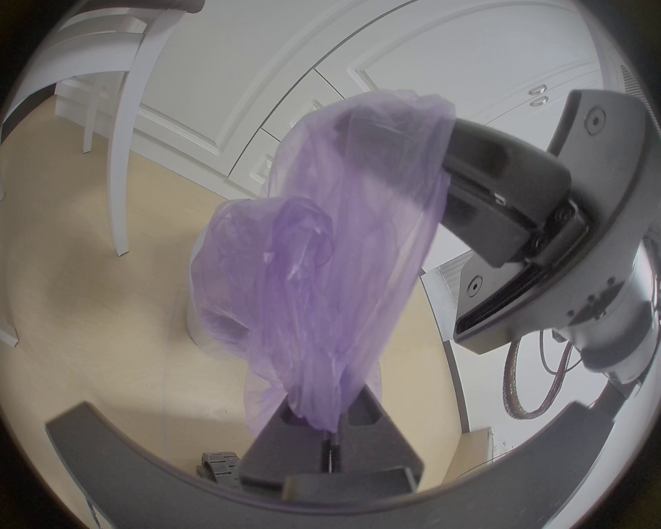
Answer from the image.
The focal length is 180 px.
Query: depth from camera for the spot at pixel x=225, y=198
Result: The spot at pixel x=225, y=198 sits about 512 mm away.
Query: depth from camera for the spot at pixel x=454, y=359
Result: The spot at pixel x=454, y=359 sits about 1610 mm away.
Query: depth from camera for the spot at pixel x=185, y=349
Result: The spot at pixel x=185, y=349 sits about 270 mm away.
Query: depth from camera for the spot at pixel x=203, y=370
Result: The spot at pixel x=203, y=370 sits about 277 mm away.
Query: depth from camera for the spot at pixel x=415, y=419
Result: The spot at pixel x=415, y=419 sits about 714 mm away.
